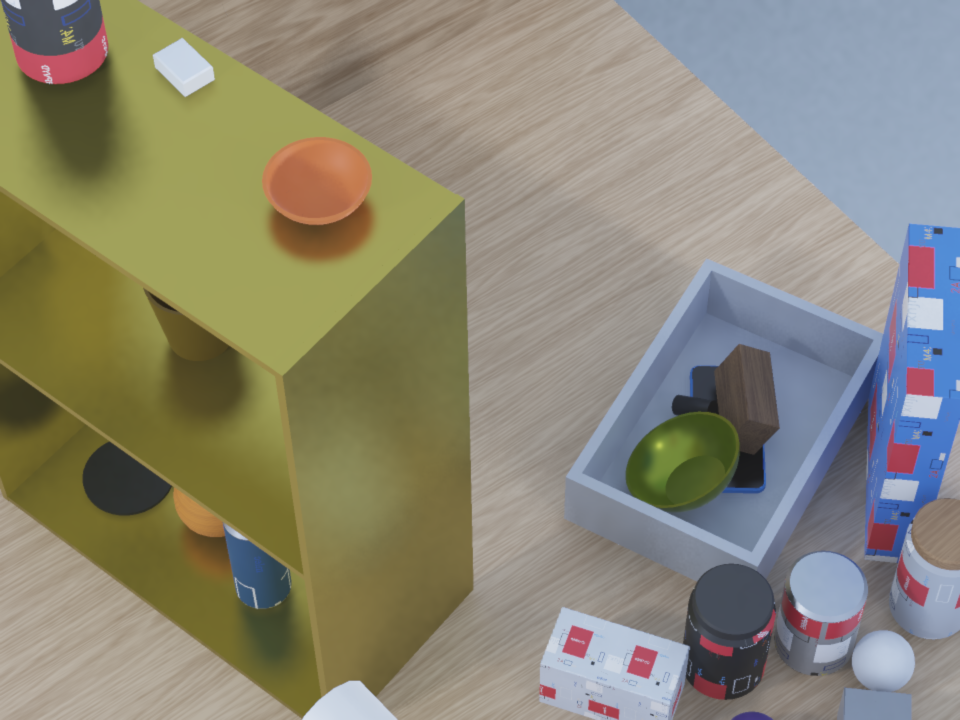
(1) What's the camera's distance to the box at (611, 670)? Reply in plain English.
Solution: Looks like 2.01 m.
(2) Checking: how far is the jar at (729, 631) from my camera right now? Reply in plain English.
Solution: 1.97 m or so.
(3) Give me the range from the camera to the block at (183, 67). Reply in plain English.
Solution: About 1.73 m.
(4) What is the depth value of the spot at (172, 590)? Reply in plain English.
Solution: Roughly 2.14 m.
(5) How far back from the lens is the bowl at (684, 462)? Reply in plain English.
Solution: Around 2.21 m.
